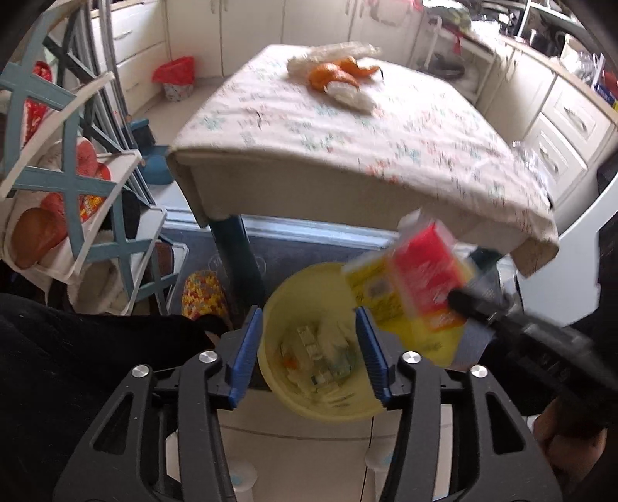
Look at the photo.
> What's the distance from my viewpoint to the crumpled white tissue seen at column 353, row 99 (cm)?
25.0 centimeters
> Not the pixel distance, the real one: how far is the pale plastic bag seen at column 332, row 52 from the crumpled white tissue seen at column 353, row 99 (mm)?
131 millimeters
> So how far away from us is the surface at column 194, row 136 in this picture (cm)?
19.1 centimeters
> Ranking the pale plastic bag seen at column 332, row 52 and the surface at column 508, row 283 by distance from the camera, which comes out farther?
the surface at column 508, row 283
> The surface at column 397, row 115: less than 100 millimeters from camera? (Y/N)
N
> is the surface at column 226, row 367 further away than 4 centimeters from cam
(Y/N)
Y
